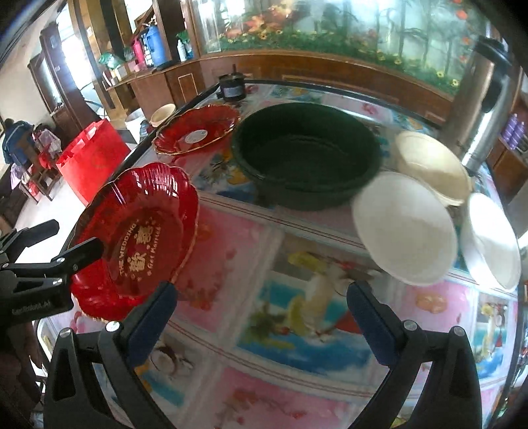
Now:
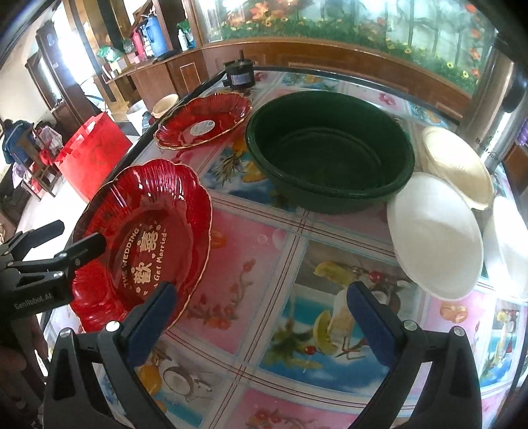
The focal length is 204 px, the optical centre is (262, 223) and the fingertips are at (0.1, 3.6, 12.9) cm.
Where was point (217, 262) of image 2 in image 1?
[203, 252]
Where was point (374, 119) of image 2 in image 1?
[348, 126]
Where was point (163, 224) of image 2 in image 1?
[158, 219]
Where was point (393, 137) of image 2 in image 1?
[364, 141]
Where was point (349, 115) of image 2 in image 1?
[327, 123]
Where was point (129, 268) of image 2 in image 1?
[125, 258]
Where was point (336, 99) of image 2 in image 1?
[315, 109]
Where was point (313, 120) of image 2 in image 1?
[295, 129]
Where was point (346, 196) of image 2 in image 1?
[319, 194]
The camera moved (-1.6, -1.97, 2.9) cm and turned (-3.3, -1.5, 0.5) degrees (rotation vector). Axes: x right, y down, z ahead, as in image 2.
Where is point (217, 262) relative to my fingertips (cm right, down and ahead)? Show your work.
Same point in image 1: (203, 252)
Lens distortion: small
Without the rotation = (203, 252) rotated by (3.3, 1.5, -0.5) degrees = (209, 240)
Disparity in y = 240 - 262 = -22 px
Pixels from centre = 240 - 223 = 17 px
Depth = (focal length · move down - pixels from centre · move ahead) / disparity = (204 · (-1.97) - 17 · 2.9) / (-22) = (-401.88 - 49.3) / (-22) = -451.18 / (-22) = 20.5 cm
Right of the camera ≈ -4.7 cm
Down from the camera ≈ 4.1 cm
From the fingertips = (right, down, depth) - fingertips = (-4.7, 4.1, 20.5) - (0.1, 3.6, 12.9) = (-4.8, 0.5, 7.6) cm
Would the fingertips close on that exact spot? no
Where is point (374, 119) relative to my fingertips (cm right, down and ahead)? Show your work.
Same point in image 1: (348, 126)
Lens distortion: too large to triangulate
Depth ≈ 21.3 cm
Right of the camera ≈ 14.8 cm
Down from the camera ≈ -13.7 cm
From the fingertips = (right, down, depth) - fingertips = (14.8, -13.7, 21.3) - (0.1, 3.6, 12.9) = (14.7, -17.3, 8.4) cm
Would the fingertips close on that exact spot? no
